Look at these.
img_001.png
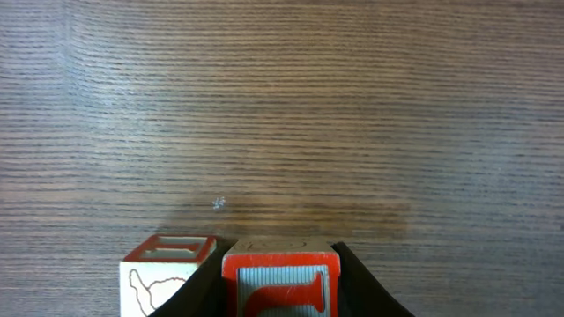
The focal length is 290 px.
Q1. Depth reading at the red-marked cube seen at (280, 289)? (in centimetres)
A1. 7.1 centimeters

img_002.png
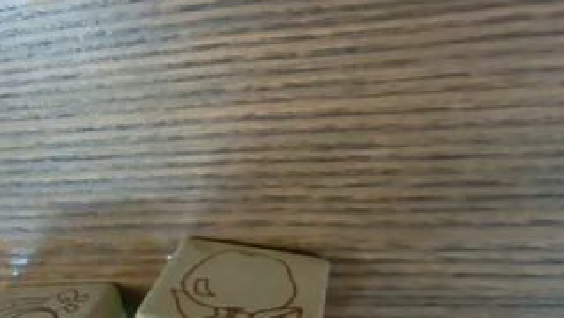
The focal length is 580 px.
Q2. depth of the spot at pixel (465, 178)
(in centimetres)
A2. 10.8 centimeters

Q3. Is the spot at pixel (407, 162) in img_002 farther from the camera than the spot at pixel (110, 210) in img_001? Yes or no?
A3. No

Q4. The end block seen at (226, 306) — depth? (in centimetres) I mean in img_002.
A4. 9.8 centimeters

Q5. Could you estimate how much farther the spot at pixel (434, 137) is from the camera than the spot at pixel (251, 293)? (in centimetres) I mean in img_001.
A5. 5.9 centimeters

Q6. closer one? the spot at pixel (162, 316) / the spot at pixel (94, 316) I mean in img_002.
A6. The spot at pixel (162, 316)

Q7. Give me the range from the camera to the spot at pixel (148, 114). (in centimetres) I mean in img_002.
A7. 11.0 centimeters

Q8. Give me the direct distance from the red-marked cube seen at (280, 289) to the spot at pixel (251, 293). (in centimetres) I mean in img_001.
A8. 0.7 centimeters

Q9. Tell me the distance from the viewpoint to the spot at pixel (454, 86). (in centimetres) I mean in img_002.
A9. 10.3 centimeters

